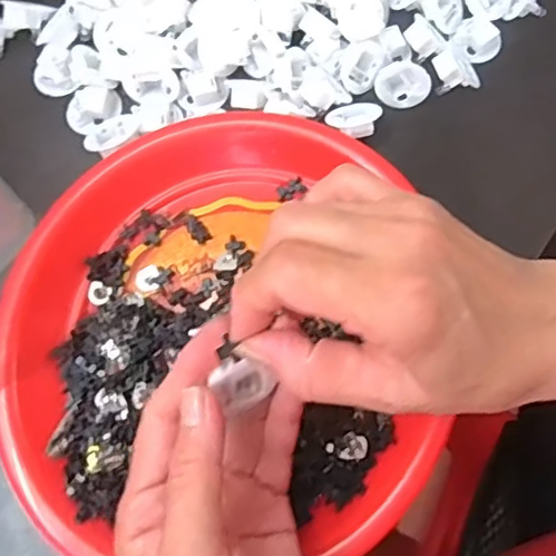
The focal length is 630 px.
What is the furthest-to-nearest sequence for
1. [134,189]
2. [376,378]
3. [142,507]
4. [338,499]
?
[134,189] → [338,499] → [142,507] → [376,378]

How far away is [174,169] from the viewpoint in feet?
1.22

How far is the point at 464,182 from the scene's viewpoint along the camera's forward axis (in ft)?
1.36

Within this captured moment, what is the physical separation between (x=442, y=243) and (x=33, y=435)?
0.23 m

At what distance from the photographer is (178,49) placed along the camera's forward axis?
0.38 meters

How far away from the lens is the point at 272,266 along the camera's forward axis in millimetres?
220

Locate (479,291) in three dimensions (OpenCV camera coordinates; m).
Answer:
(0.069, 0.004, 0.214)

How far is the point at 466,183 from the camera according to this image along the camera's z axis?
1.359ft

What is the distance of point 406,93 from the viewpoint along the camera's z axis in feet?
1.19

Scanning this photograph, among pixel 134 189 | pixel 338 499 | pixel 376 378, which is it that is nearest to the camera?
pixel 376 378

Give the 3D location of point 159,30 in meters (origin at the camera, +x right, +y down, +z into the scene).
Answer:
(-0.074, -0.156, 0.381)

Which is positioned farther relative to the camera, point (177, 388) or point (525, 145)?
point (525, 145)

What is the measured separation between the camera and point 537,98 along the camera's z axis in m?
0.39

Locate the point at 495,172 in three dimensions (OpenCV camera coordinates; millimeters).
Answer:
(148, -72, 408)

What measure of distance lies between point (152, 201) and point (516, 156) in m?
0.24

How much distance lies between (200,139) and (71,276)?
0.10m

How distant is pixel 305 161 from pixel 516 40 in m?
0.17

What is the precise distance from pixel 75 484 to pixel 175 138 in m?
0.18

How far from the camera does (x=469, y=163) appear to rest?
0.41 meters

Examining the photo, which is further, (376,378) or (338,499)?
(338,499)

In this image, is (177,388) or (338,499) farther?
(338,499)

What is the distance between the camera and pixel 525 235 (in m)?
0.41

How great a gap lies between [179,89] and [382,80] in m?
0.13
